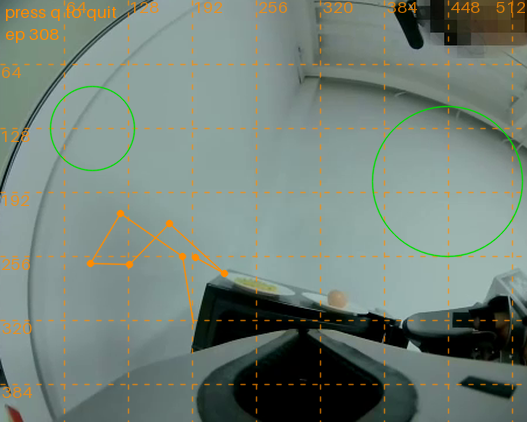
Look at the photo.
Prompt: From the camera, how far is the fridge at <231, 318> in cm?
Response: Roughly 26.1 cm.

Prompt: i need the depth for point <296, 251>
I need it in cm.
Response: Roughly 98.9 cm.

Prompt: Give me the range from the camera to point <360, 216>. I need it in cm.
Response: Roughly 93.9 cm.

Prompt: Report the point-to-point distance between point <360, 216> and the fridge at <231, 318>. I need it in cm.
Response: Roughly 93.8 cm.

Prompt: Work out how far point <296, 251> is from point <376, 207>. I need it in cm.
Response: Roughly 55.8 cm.

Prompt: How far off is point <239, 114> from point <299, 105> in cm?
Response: Roughly 74.7 cm.

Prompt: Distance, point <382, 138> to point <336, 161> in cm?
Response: Roughly 41.2 cm.

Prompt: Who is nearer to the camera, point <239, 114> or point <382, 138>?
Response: Point <239, 114>.

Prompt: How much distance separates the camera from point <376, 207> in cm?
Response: Roughly 92.9 cm.

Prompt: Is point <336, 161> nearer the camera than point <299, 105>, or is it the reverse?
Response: Point <336, 161>.

